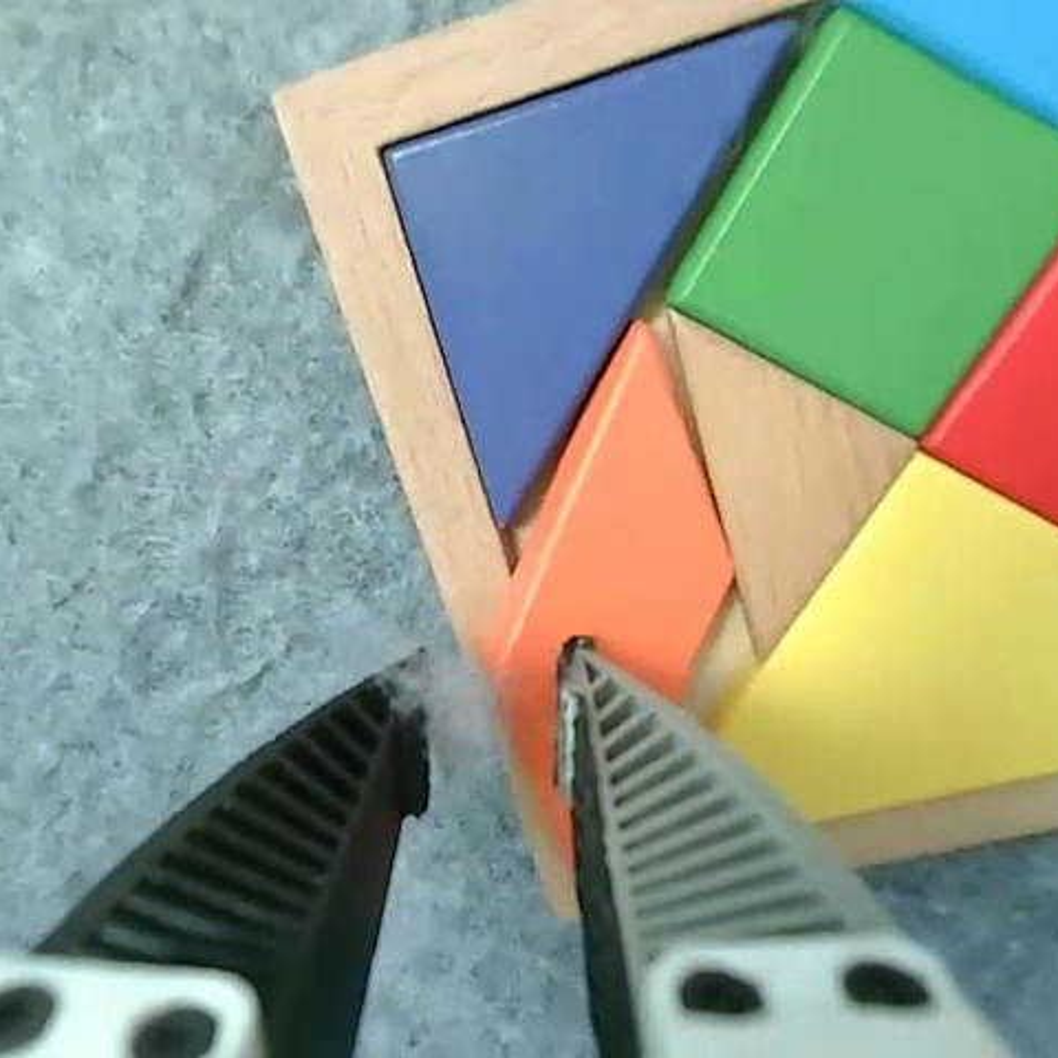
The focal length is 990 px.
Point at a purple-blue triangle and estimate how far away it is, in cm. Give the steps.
Position in the image: (543, 208)
Edge pixels: (417, 138), (651, 274)
Apparent size = √((651 - 417)² + (274 - 138)²) = 271 px
Actual size ≈ 3.1 cm
Distance = focal length × actual size / apparent size = 990 × 3.1 / 271 = 11.3 cm
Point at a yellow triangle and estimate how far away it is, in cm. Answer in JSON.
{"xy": [975, 651], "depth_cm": 12.8}
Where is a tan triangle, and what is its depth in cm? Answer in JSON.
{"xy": [803, 463], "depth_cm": 12.3}
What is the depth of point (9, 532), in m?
0.141
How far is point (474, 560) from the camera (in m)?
0.131
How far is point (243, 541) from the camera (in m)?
0.140
